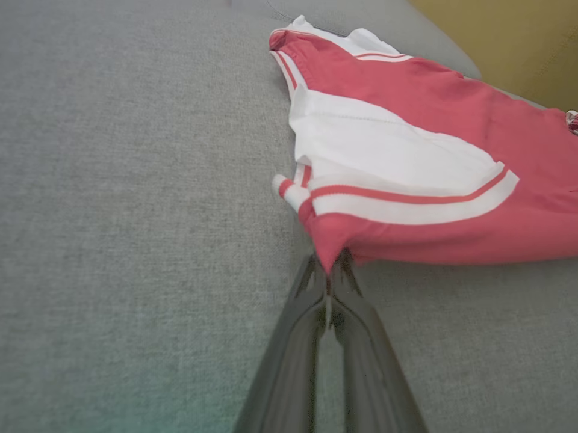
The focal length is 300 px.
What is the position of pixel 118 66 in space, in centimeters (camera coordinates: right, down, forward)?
(-9.8, -8.7, 18.4)

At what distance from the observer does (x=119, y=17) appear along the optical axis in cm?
23.0

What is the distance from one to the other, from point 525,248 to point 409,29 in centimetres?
62.9

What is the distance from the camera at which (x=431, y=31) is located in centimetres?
65.2

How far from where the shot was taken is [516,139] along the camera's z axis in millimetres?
254

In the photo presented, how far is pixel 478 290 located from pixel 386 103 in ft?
0.497

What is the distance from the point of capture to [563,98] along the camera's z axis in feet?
2.016

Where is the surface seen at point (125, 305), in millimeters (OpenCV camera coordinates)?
(-56, 31, 106)

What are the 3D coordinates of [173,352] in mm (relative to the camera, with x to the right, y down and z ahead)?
(-39, 46, 102)

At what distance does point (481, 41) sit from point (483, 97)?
2.109 ft

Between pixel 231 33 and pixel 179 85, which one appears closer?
pixel 179 85

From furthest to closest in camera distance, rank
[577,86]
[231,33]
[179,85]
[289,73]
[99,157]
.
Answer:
[577,86]
[231,33]
[289,73]
[179,85]
[99,157]

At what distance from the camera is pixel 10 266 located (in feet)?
0.347

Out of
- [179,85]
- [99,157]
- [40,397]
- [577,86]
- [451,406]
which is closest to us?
[40,397]

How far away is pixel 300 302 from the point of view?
0.251 ft

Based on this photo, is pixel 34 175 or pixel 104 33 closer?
pixel 34 175

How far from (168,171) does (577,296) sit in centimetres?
25.0

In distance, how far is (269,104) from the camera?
19.4 cm

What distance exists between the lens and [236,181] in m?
0.147

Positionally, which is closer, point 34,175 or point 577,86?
point 34,175

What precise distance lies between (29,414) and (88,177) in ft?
0.284

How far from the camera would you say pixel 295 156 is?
6.61 inches

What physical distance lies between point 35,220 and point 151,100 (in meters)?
0.086
